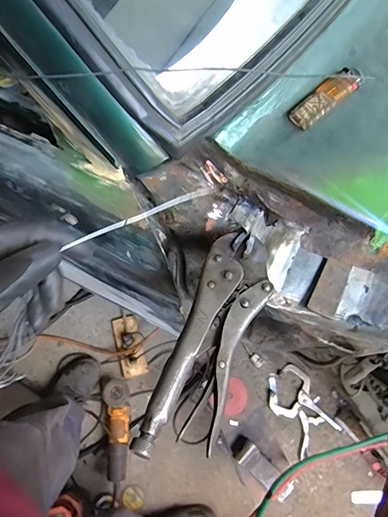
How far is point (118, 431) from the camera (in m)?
1.169
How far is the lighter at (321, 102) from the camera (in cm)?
36.7
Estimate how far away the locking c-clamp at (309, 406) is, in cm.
128.2
